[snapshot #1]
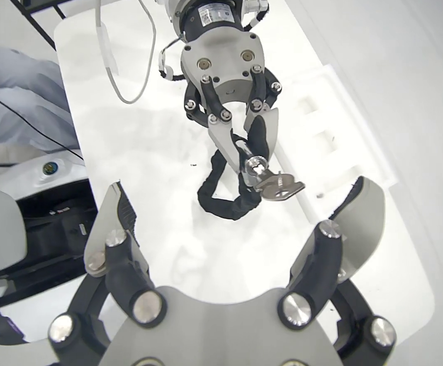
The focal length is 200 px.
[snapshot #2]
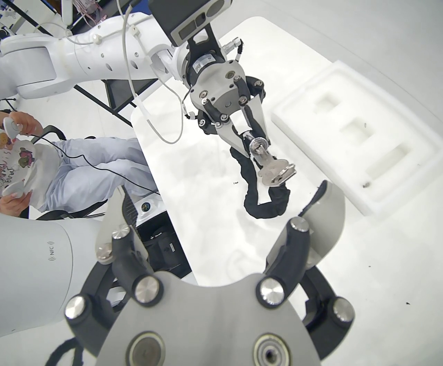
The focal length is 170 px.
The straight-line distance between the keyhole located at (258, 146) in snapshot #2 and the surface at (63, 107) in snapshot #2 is 271.6 cm.
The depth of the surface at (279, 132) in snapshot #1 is 39.7 cm.
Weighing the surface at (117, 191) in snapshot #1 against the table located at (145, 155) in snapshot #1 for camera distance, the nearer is the surface at (117, 191) in snapshot #1.
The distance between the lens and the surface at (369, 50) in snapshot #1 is 118.3 cm.
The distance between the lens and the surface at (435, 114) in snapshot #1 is 112.8 cm.
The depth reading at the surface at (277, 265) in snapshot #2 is 6.8 cm.
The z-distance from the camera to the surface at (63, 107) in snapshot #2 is 192.2 cm.
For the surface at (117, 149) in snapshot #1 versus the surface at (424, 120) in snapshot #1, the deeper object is the surface at (424, 120) in snapshot #1.
